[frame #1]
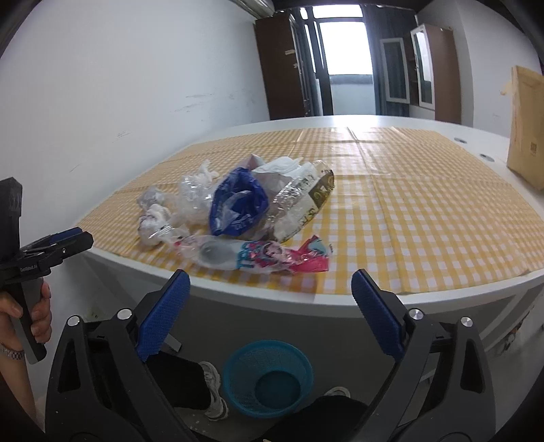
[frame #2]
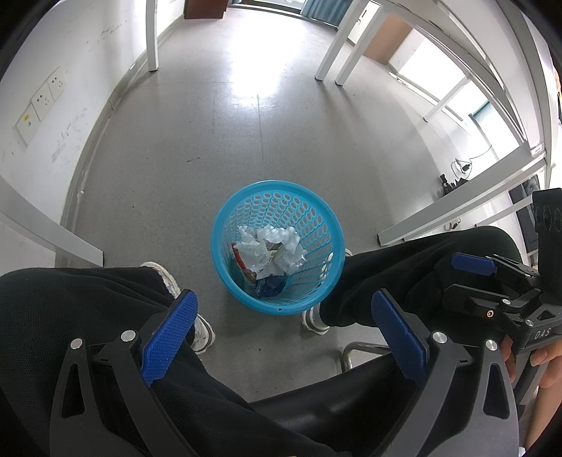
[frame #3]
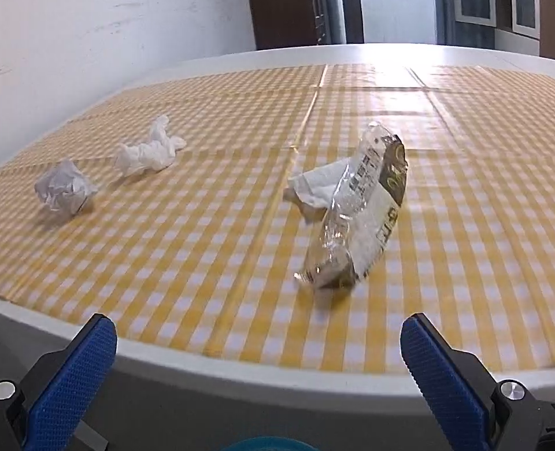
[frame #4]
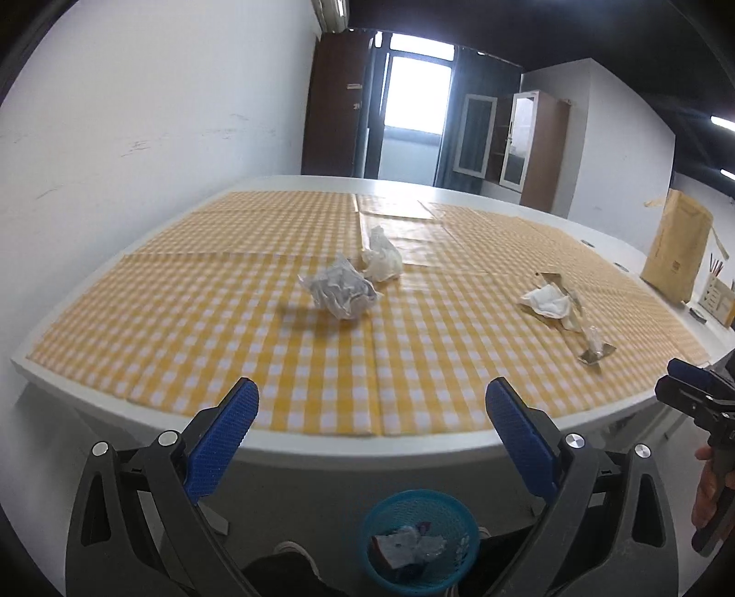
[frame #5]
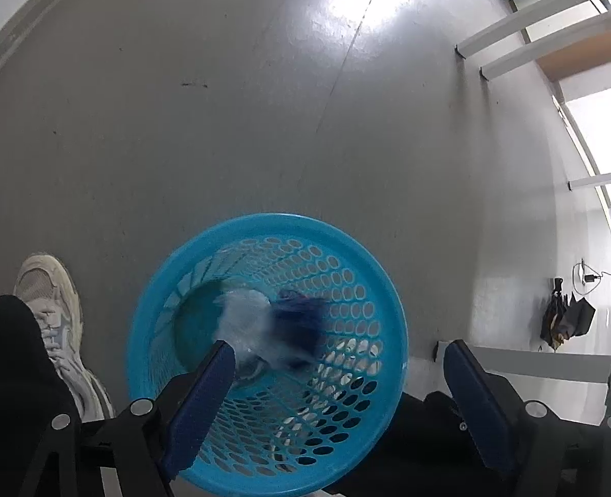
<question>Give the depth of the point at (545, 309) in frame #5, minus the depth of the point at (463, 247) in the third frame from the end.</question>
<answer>77 cm</answer>
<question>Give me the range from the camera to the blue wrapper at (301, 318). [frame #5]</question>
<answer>Approximately 43 cm</answer>
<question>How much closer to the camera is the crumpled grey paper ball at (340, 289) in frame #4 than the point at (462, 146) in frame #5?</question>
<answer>57 cm</answer>
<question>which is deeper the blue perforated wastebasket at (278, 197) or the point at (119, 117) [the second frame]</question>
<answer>The point at (119, 117)</answer>
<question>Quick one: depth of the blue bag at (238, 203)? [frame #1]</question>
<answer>Approximately 24 cm</answer>
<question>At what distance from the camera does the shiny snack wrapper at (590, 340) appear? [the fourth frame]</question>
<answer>Approximately 27 cm</answer>
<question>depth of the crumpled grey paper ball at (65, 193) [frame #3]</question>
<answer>Approximately 30 cm</answer>
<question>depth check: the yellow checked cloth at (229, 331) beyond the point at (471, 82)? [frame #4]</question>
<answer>No</answer>
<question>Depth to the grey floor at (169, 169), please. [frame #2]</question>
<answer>Approximately 65 cm</answer>
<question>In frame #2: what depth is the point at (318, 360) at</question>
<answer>Approximately 59 cm</answer>
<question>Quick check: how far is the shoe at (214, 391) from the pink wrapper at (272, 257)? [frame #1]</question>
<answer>Approximately 76 cm</answer>
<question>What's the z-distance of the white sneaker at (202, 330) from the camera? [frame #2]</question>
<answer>Approximately 47 cm</answer>
